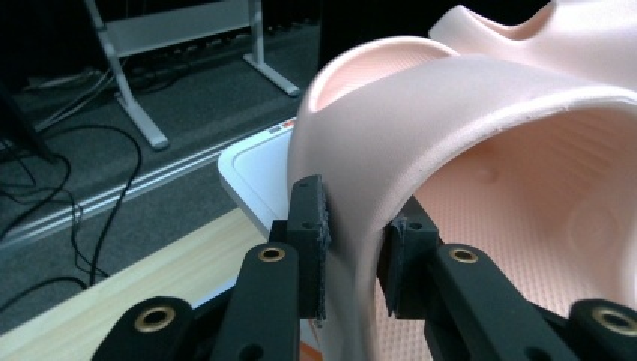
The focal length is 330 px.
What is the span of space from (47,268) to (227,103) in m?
1.031

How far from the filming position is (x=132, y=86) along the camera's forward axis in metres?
1.725

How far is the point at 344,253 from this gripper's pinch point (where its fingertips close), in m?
0.032

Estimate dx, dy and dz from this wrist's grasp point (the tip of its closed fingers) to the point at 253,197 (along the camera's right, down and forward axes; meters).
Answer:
(-0.049, 0.003, 0.083)

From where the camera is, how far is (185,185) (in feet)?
4.302

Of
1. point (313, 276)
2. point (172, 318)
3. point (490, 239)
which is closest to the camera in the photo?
point (172, 318)

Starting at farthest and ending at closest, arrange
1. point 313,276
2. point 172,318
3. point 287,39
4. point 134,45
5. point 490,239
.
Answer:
point 287,39 > point 134,45 > point 490,239 > point 313,276 > point 172,318

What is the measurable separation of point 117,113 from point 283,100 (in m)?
0.810

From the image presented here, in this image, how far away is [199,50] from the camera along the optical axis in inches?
79.71

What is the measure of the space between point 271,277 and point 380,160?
3.9cm

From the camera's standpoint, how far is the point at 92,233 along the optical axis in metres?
1.140

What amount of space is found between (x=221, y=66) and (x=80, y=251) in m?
1.254

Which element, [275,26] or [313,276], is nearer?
[313,276]

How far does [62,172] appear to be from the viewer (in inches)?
51.28

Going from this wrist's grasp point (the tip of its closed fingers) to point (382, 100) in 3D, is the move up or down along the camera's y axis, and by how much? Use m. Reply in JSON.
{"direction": "up", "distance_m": 0.031}

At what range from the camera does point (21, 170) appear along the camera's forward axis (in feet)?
4.233

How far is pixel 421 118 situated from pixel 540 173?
0.100 meters

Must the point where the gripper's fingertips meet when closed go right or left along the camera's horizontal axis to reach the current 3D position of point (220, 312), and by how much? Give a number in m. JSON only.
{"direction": "left", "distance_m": 0.028}

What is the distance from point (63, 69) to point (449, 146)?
2179 millimetres

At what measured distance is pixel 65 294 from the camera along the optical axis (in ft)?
3.305

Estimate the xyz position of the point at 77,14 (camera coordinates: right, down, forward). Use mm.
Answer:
(-1163, -802, 1559)

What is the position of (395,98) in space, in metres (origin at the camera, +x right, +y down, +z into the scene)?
(0.022, -0.023, 0.093)

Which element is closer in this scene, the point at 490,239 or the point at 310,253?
the point at 310,253

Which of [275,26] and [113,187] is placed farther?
[275,26]

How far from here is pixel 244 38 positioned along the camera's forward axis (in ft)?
7.155

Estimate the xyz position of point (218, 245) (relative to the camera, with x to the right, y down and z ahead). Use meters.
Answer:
(-0.120, 0.078, 0.390)

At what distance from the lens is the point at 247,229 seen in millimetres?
408
